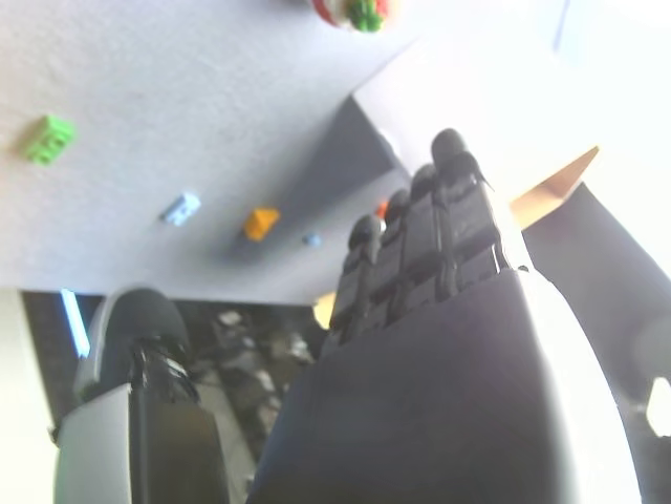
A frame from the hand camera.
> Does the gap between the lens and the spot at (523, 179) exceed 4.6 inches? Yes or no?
Yes.
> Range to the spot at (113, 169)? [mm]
About 263 millimetres.
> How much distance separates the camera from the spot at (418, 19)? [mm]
About 288 millimetres.
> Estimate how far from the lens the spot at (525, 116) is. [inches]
About 10.5 inches.
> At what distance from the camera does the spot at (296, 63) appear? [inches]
About 10.5 inches.
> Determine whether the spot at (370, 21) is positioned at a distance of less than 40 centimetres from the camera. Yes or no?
Yes.
